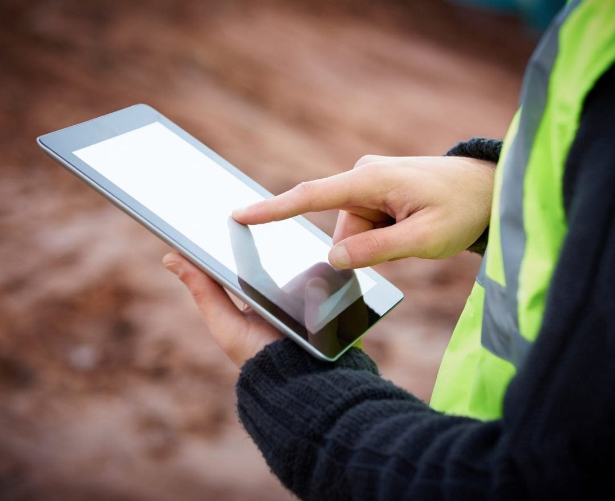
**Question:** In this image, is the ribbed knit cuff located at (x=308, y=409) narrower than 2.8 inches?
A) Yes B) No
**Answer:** B

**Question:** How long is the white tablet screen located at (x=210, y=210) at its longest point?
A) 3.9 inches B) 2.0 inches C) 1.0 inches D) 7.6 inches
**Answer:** D

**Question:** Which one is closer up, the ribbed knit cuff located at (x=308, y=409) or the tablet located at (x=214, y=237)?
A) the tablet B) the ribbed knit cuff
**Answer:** B

